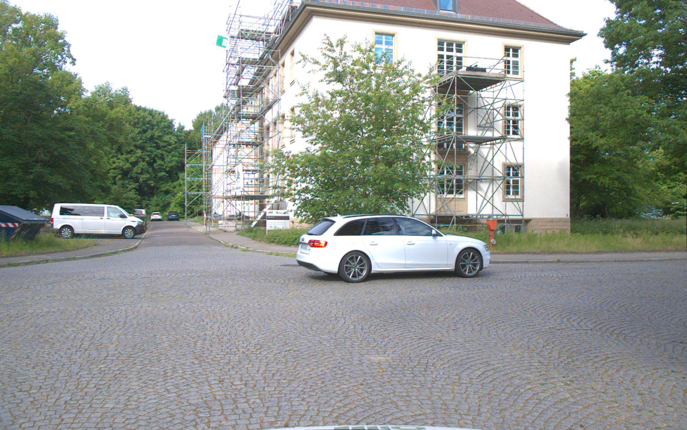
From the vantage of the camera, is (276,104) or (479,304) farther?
(276,104)

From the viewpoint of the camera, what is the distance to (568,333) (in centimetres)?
757

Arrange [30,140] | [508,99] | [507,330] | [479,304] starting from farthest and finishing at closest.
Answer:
[30,140]
[508,99]
[479,304]
[507,330]

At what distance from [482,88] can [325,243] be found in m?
24.4

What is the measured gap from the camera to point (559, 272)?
14146 millimetres

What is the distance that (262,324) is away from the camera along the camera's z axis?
777 centimetres

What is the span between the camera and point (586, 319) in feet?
27.4

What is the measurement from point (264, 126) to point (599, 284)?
37.6 metres

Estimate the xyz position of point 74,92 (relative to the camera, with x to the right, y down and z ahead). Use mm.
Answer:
(-26835, -11090, 56431)

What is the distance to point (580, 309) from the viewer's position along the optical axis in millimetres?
9190

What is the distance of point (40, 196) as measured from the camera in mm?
49022

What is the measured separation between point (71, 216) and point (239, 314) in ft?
96.1

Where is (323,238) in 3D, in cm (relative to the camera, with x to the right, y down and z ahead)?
(-54, 54, 1232)

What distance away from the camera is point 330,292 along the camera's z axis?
1095 cm

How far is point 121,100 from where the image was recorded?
2416 inches

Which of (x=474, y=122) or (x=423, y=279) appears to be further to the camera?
(x=474, y=122)

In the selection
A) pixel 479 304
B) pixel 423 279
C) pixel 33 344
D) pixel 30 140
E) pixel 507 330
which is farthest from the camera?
pixel 30 140

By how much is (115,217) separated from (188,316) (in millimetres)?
28827

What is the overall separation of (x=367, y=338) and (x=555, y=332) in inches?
98.7

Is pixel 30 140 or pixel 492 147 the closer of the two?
pixel 492 147

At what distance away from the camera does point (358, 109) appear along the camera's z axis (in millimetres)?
26626

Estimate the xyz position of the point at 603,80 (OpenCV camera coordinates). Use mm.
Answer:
(11865, -5818, 26930)

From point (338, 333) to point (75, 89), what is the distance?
57.0 metres
